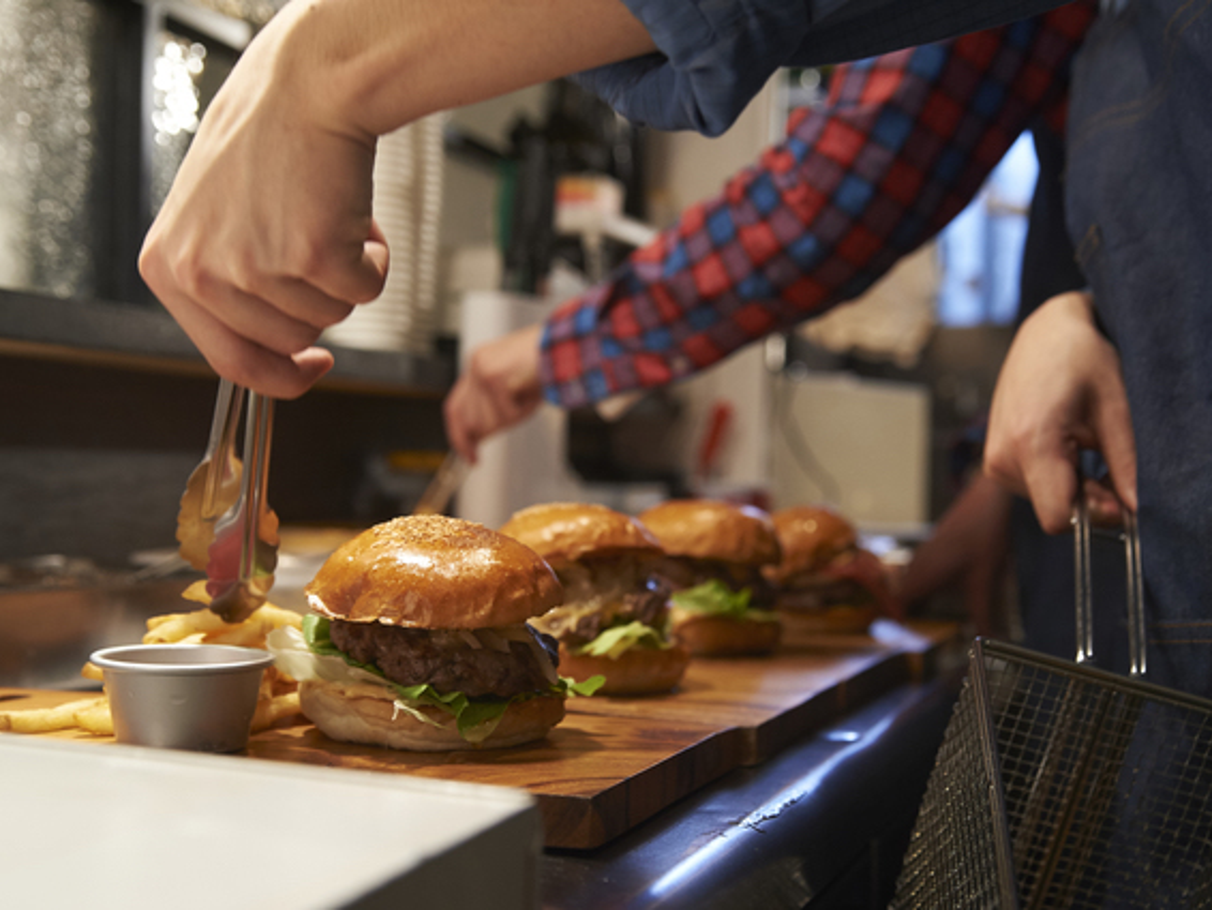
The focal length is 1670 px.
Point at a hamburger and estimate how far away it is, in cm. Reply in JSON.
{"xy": [427, 641], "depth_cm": 69.3}
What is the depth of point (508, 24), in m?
0.53
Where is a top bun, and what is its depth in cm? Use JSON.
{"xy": [433, 577], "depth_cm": 67.8}
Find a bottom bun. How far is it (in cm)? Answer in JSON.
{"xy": [410, 729], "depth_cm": 67.0}
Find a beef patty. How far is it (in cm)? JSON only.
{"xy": [446, 658], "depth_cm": 68.9}
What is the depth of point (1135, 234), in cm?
70.8
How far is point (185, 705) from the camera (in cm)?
60.6
